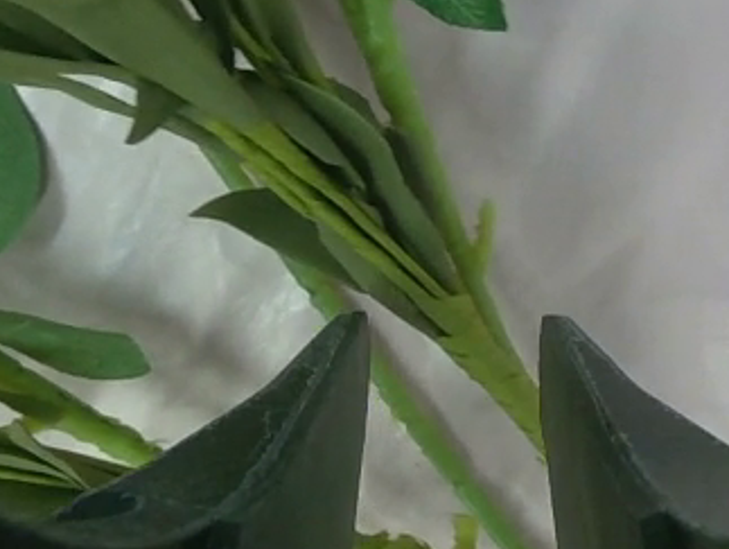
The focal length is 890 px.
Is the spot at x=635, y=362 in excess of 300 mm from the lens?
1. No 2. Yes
1
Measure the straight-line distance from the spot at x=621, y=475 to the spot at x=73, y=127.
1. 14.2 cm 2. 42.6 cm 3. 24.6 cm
1
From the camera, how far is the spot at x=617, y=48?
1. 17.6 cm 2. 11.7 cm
1
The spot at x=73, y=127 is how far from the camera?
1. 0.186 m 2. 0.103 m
1
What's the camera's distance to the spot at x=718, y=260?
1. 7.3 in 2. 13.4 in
1
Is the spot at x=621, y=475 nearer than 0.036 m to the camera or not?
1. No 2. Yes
1
